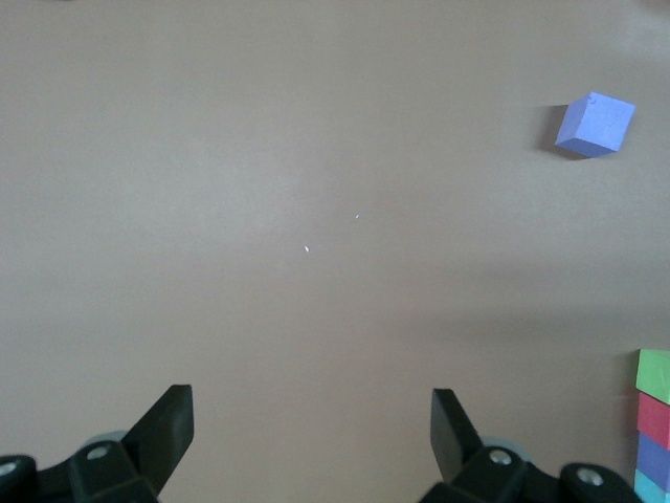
measured distance the point at <116, 321> to the green block at pixel <654, 371>:
80 centimeters
measured distance the point at <514, 16> to the point at <37, 278>:
82 centimeters
measured distance the point at <224, 435> to the point at <161, 391>:
12 centimeters
measured distance the point at <71, 205> to the point at <357, 28>:
51 centimeters
depth of the green block at pixel <654, 371>:
57 centimeters
the point at <357, 28> depth value:
58 centimeters
distance from camera to the point at <161, 391>:
64 centimeters
camera-to-point at <514, 16> distance:
57 centimeters
